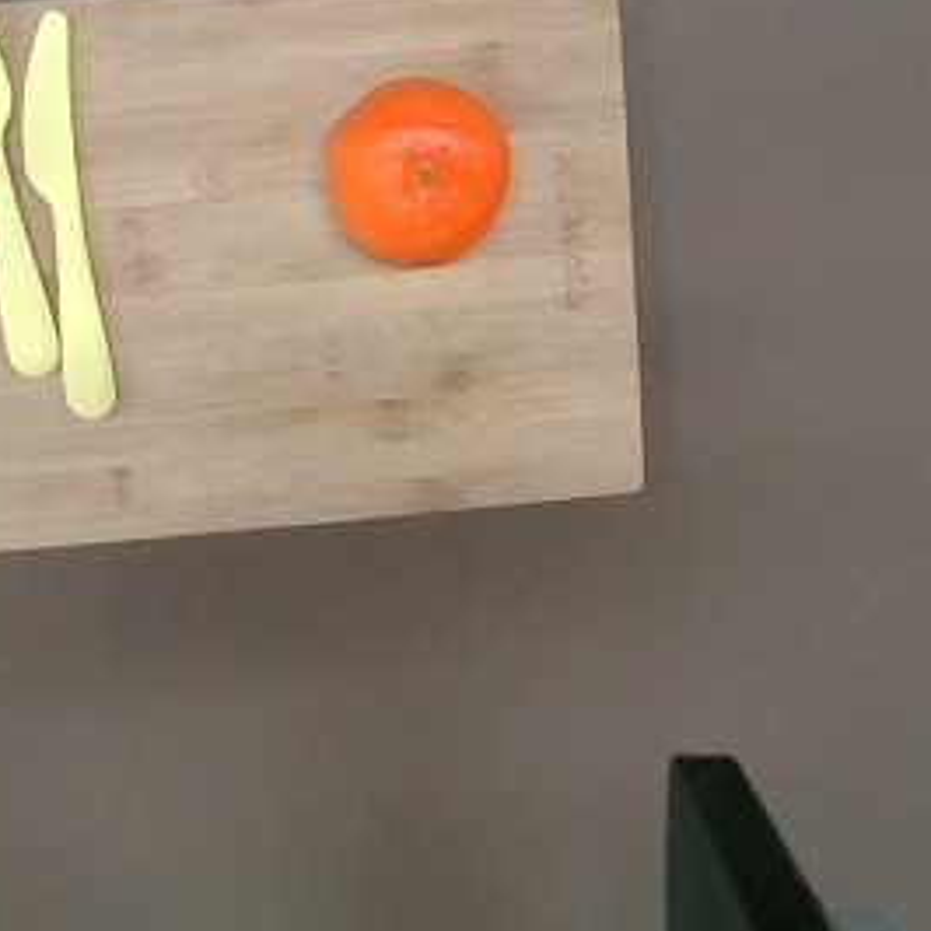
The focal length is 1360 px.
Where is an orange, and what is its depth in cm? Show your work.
Pixel: (421, 152)
Opposite edges: (418, 78), (418, 264)
Apparent size = 264 - 78 = 186 px
Real size ≈ 7.3 cm
Depth = focal length · real size / apparent size = 1360 · 7.3 / 186 = 53.4 cm
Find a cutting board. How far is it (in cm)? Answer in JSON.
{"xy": [302, 379], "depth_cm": 59.4}
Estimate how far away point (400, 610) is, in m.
0.626
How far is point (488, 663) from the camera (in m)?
0.632
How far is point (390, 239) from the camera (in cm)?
53.4
